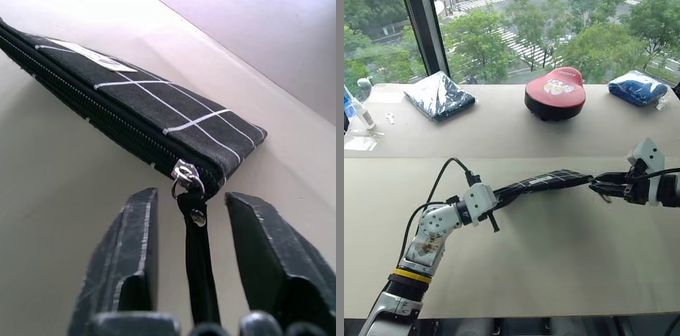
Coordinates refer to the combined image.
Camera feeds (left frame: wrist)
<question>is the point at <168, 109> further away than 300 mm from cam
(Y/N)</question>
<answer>N</answer>
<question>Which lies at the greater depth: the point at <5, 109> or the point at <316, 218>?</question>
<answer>Comparing the point at <5, 109> with the point at <316, 218>, the object at greater depth is the point at <5, 109>.</answer>
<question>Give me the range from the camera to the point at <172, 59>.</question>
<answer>The point at <172, 59> appears at a camera distance of 245 mm.</answer>
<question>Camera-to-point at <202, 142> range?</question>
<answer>The point at <202, 142> lies at roughly 111 mm from the camera.</answer>
